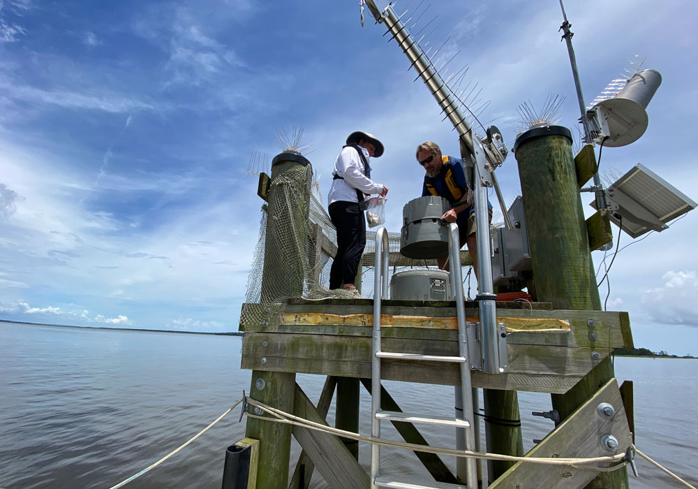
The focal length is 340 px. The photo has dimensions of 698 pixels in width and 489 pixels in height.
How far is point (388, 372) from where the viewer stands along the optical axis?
2.51 metres

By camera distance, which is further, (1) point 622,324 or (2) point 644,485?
(2) point 644,485

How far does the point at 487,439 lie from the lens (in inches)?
151

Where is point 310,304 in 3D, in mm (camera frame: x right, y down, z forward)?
(-318, 490, 2822)

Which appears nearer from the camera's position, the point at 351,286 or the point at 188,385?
the point at 351,286

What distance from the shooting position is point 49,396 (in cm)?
1042

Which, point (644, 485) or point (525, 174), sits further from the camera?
point (644, 485)

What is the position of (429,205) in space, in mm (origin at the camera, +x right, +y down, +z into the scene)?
(809, -396, 3447)

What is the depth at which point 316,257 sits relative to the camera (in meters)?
3.83

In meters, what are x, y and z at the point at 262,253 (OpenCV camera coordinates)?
(-0.86, 0.09, 3.39)

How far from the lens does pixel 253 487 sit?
2.50m

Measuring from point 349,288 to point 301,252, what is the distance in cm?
59

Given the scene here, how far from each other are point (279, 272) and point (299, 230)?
42cm

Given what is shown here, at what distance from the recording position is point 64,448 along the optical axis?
644cm

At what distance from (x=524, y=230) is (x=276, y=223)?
122 inches

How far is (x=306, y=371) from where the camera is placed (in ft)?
8.48

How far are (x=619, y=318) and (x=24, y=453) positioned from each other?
9.04 m

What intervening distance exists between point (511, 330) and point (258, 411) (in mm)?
1976

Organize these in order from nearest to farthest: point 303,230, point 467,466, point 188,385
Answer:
point 467,466 → point 303,230 → point 188,385

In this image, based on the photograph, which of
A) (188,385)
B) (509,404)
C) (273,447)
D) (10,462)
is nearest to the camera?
(273,447)

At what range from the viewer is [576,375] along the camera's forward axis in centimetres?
225

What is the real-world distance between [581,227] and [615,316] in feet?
2.48

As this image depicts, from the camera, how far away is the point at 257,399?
273 cm
